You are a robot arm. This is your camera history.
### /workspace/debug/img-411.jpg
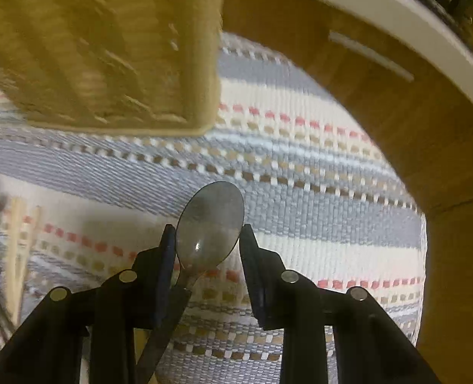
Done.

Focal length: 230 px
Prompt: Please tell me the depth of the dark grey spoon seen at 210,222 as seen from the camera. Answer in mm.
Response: 125 mm

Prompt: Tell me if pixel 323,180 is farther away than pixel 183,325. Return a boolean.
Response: True

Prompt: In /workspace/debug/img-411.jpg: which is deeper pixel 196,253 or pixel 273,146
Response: Pixel 273,146

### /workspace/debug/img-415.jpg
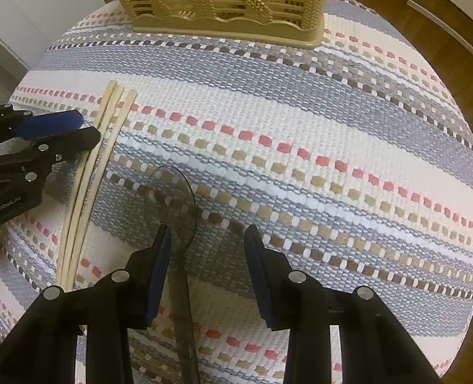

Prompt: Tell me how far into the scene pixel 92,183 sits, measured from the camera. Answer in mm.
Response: 152 mm

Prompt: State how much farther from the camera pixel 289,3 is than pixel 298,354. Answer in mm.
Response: 74 mm

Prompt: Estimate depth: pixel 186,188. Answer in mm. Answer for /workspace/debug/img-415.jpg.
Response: 146 mm

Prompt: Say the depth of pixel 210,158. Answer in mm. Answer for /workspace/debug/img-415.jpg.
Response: 149 mm

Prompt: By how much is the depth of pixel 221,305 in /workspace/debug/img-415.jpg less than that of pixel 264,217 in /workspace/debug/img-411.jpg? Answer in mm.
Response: 22 mm

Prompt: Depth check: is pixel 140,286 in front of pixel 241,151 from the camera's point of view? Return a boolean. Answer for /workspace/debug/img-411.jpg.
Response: True

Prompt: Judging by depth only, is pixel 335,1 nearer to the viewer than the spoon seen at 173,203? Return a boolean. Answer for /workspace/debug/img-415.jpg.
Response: False

